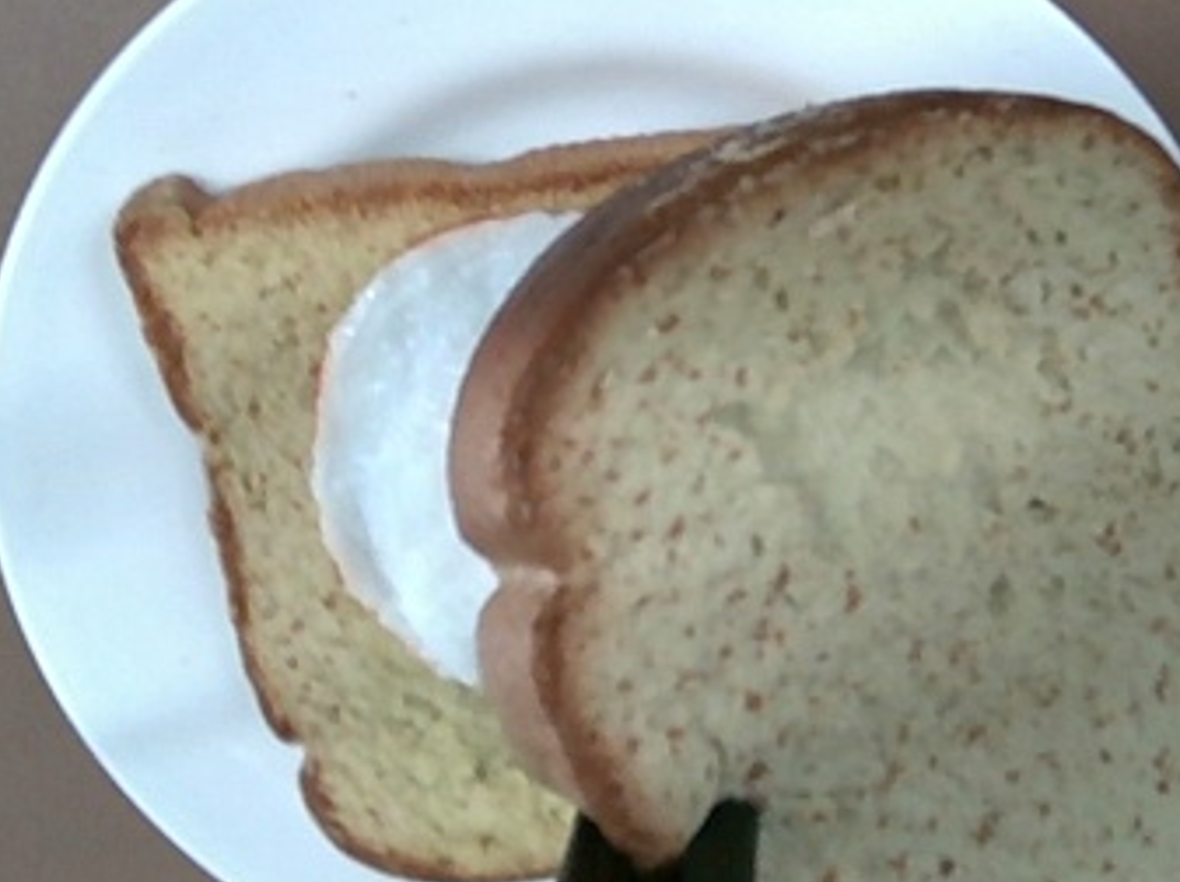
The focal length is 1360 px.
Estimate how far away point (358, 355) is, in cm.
21.8
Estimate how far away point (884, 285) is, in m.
0.146
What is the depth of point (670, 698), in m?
0.139
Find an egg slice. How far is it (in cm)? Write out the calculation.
Pixel: (397, 355)
Edges: (379, 619), (462, 225)
Apparent size = √((462 - 379)² + (619 - 225)²) = 403 px
Actual size ≈ 6.9 cm
Distance from the camera = focal length · actual size / apparent size = 1360 · 6.9 / 403 = 23.3 cm
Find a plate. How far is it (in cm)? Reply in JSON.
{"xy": [491, 5], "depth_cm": 22.0}
